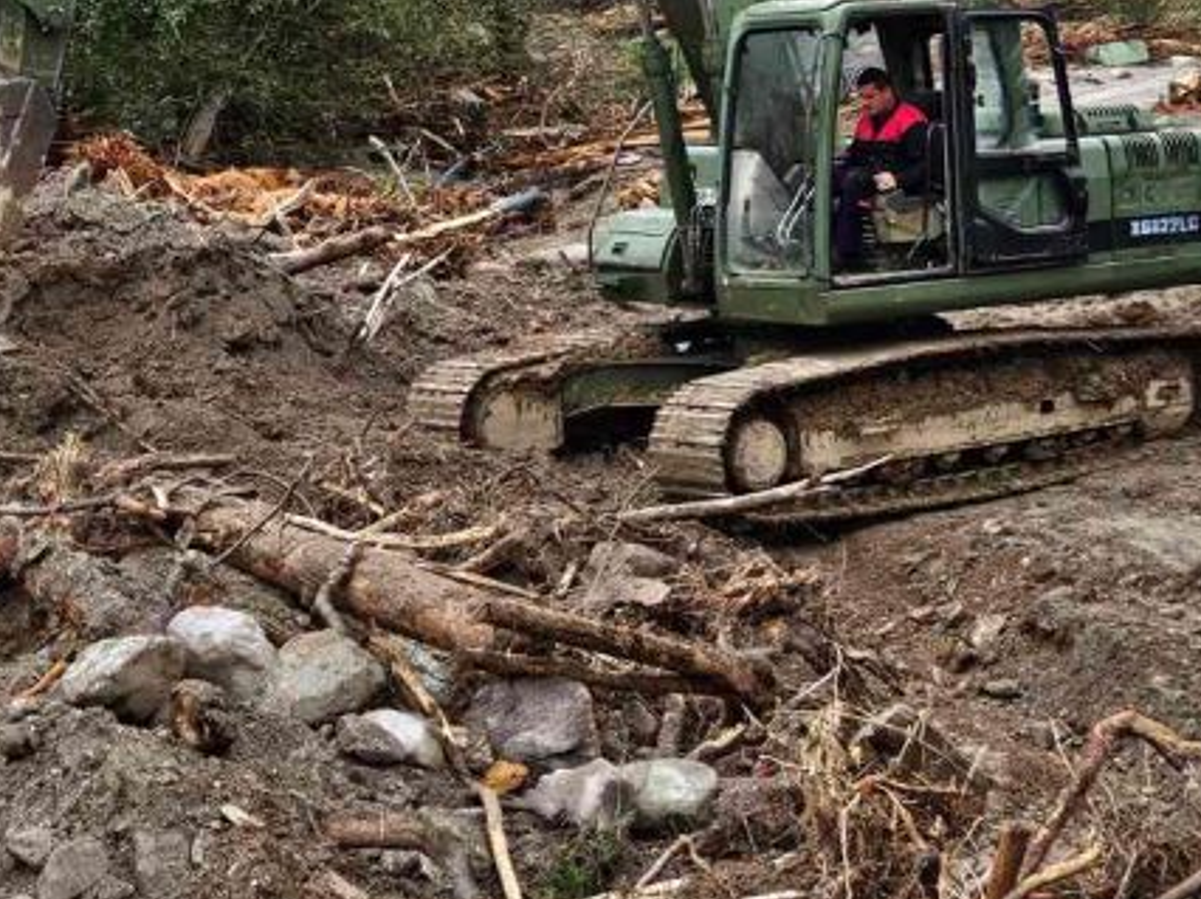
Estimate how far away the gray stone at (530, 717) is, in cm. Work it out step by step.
Opposite edges: (463, 722), (597, 722)
Physical span ≈ 40.8 cm
Apparent span = 597 − 463 = 134 px
Focal length ≈ 2540 px
Depth = focal length × physical span ÷ apparent span = 2540 × 40.8 ÷ 134 = 773.4 cm
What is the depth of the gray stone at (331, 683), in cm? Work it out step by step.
Opposite edges: (264, 677), (387, 677)
Physical span ≈ 37.6 cm
Apparent span = 387 − 264 = 123 px
Depth = focal length × physical span ÷ apparent span = 2540 × 37.6 ÷ 123 = 776.5 cm
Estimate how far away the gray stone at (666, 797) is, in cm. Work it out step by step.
Opposite edges: (625, 791), (718, 791)
Physical span ≈ 26.0 cm
Apparent span = 718 − 625 = 93 px
Depth = focal length × physical span ÷ apparent span = 2540 × 26.0 ÷ 93 = 710.1 cm
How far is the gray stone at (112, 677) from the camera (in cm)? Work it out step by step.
Opposite edges: (59, 678), (182, 677)
Physical span ≈ 36.6 cm
Apparent span = √((182 − 59)² + (678 − 677)²) = 123 px
Depth = focal length × physical span ÷ apparent span = 2540 × 36.6 ÷ 123 = 755.8 cm
